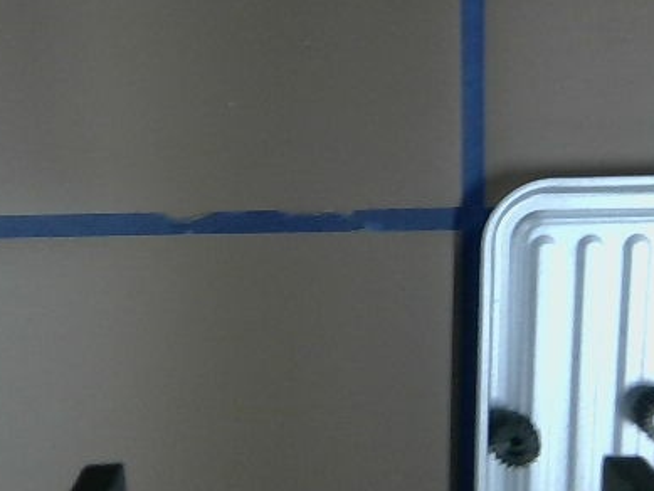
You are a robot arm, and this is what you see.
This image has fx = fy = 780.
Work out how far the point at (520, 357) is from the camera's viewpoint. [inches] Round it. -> 14 inches
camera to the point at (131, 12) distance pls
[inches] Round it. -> 13 inches
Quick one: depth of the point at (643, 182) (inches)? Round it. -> 13 inches
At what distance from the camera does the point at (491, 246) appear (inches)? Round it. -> 13 inches
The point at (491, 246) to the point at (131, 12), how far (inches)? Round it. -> 7 inches
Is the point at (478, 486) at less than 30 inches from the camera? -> yes
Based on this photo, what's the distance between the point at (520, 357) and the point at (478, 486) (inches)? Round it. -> 2 inches
